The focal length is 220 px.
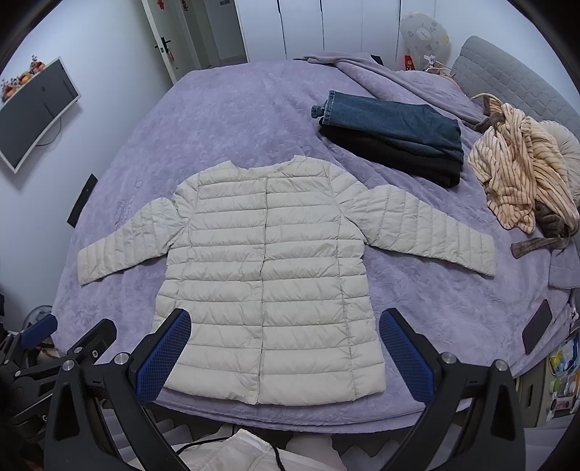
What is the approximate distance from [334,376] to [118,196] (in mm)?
762

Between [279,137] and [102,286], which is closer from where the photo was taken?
[102,286]

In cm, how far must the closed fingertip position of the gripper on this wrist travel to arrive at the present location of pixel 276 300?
23.3

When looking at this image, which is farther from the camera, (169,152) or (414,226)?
(169,152)

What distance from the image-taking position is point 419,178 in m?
0.497

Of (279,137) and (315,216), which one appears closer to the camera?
(315,216)

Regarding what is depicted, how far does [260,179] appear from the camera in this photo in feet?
1.618

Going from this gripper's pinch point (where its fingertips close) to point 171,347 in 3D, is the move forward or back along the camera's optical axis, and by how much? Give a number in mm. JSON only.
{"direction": "back", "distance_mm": 36}

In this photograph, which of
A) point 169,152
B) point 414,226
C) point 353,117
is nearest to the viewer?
point 414,226

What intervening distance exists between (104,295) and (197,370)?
0.345 m

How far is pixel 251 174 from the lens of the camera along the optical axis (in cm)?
50.5

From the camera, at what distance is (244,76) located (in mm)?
937

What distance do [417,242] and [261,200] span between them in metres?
0.337

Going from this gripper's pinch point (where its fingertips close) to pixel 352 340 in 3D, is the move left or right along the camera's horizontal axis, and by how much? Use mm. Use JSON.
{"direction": "right", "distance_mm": 107}

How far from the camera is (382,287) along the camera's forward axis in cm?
37.1

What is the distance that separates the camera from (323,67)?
939 millimetres

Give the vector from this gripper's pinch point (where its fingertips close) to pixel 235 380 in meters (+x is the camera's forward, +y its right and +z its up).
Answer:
(0.150, -0.071, -0.160)

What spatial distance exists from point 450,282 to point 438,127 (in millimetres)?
447

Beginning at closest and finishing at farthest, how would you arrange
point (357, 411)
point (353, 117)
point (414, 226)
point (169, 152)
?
point (357, 411)
point (414, 226)
point (353, 117)
point (169, 152)

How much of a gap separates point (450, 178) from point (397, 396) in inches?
21.20

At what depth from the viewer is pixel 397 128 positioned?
0.493 metres

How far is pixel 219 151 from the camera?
61.0 centimetres

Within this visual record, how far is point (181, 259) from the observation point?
416 millimetres

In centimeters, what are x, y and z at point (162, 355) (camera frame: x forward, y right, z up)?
(8.4, -5.6, -5.0)

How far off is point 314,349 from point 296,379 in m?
0.055

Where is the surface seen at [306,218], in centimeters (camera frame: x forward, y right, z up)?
(43.7, 4.6, 5.6)

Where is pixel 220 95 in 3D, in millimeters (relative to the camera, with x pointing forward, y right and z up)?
(839, -292, 713)
